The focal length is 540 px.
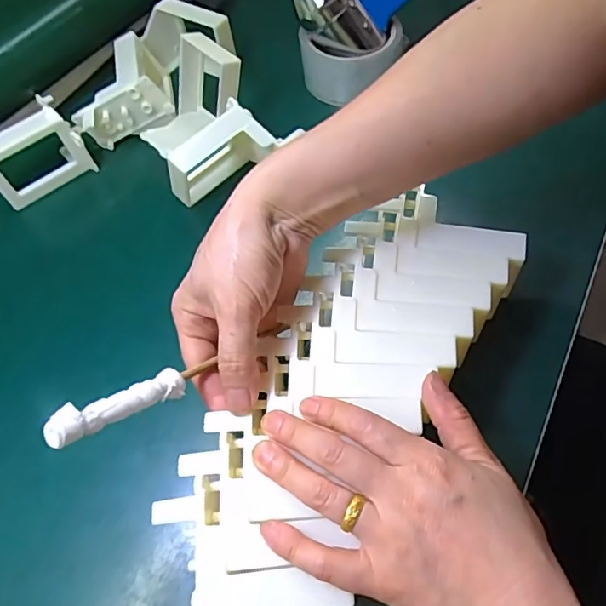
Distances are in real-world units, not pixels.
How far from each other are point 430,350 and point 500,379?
8.2cm

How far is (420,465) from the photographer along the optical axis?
0.255 meters

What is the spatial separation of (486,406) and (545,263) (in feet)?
0.423

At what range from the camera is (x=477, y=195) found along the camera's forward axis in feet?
1.484

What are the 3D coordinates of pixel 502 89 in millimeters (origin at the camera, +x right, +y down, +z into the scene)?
(101, -108, 267)

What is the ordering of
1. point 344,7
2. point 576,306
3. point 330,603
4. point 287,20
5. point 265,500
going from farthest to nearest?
point 287,20 > point 344,7 > point 576,306 > point 265,500 > point 330,603

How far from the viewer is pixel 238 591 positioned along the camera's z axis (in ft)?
0.853

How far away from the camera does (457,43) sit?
26.3cm

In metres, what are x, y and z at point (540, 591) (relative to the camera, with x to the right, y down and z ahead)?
(0.104, 0.126, 0.230)

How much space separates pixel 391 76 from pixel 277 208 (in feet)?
0.304

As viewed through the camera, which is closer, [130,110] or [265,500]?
[265,500]

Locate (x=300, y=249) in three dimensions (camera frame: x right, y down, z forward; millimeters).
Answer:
(-1, -30, 312)

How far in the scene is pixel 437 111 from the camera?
0.272 metres

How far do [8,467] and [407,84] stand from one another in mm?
343

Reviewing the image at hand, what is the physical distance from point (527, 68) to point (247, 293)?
18.1cm

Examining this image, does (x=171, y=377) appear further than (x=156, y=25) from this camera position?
No

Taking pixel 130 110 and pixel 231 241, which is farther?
pixel 130 110

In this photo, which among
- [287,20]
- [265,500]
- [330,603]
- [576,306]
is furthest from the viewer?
[287,20]

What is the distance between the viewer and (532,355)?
36.8 centimetres

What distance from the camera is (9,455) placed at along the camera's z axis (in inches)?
14.77

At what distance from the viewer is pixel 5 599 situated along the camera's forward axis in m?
0.326

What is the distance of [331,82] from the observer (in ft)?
1.644
